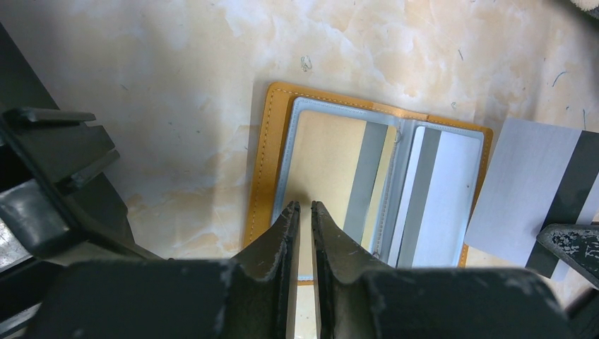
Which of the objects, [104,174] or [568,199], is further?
[568,199]

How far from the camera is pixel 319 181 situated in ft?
0.532

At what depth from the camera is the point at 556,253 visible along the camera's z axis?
0.167 m

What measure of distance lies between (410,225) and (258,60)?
13.0cm

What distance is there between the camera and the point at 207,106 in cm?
13.8

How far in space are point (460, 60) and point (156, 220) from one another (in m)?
0.195

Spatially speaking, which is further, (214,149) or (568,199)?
(568,199)

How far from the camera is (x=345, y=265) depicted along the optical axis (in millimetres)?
74

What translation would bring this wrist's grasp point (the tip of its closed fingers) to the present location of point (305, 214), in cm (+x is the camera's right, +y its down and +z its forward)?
(0.0, 0.4, 1.1)

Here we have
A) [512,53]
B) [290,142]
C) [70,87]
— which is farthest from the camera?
[512,53]

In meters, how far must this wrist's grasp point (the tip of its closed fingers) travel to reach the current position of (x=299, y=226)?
0.009

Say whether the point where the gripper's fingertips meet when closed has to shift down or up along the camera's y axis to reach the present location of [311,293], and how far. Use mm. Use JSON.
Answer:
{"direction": "down", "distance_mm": 51}

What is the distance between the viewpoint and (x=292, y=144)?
6.05 inches

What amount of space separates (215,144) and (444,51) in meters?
0.147

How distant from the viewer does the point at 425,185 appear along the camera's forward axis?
0.606ft

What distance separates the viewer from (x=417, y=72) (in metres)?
0.179

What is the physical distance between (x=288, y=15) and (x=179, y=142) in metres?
0.079

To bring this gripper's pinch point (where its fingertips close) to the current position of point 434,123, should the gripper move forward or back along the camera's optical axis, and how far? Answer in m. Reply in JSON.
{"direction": "forward", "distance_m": 0.035}

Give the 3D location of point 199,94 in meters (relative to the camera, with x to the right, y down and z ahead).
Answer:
(-0.047, -0.033, 0.136)

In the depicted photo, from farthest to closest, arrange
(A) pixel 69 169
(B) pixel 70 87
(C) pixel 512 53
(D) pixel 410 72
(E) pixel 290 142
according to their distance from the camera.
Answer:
(C) pixel 512 53, (D) pixel 410 72, (E) pixel 290 142, (B) pixel 70 87, (A) pixel 69 169

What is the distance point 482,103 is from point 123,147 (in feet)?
0.696

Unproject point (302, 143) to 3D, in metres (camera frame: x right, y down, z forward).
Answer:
(-0.001, -0.013, 0.155)

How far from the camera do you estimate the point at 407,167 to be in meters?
0.179

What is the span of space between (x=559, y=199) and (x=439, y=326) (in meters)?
0.186

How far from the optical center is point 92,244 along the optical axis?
64mm

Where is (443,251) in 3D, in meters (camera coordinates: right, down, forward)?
(0.091, 0.054, 0.199)

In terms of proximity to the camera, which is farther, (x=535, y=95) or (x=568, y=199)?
(x=535, y=95)
